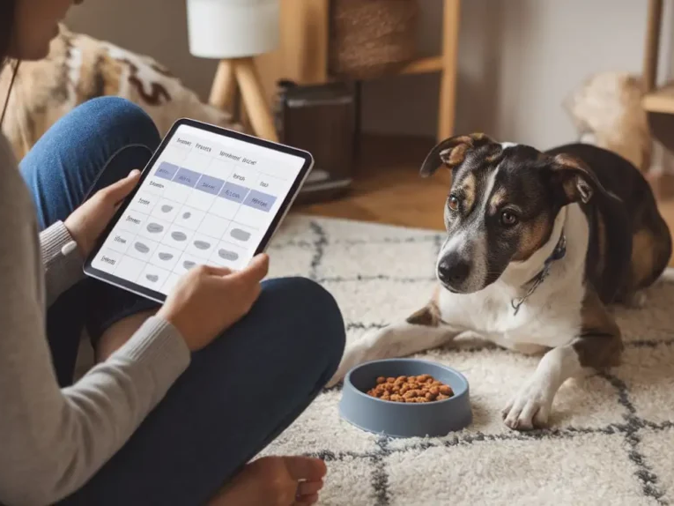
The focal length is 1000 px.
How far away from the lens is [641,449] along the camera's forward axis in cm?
167

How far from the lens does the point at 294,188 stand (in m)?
1.28

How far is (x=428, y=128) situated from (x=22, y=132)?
1781mm

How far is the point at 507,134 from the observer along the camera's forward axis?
147 inches

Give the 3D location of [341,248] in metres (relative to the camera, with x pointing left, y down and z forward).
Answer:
(-0.01, -0.01, 2.68)

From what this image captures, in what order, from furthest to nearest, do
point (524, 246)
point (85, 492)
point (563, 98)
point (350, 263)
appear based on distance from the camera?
point (563, 98) → point (350, 263) → point (524, 246) → point (85, 492)

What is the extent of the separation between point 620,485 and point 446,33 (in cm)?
212

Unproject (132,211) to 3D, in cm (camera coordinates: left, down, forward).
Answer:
(27, -6, 131)

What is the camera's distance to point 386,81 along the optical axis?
3902 millimetres

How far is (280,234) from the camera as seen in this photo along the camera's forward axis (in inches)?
110

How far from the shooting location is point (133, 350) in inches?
38.1

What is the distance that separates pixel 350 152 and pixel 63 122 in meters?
1.93

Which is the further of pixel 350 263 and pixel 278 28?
pixel 278 28

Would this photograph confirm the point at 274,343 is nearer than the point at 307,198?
Yes

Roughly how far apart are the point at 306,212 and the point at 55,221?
1.68m

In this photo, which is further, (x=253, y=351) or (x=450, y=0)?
(x=450, y=0)

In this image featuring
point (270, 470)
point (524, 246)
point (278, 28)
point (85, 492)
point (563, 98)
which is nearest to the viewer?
point (85, 492)

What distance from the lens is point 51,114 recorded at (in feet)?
8.50

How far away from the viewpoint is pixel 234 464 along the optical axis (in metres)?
1.09

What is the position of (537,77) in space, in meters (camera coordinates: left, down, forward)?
(-0.72, -0.63, 3.63)

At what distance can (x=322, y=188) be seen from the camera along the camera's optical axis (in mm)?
3177

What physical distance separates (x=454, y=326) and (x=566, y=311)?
0.23 m

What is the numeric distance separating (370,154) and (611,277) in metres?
1.70
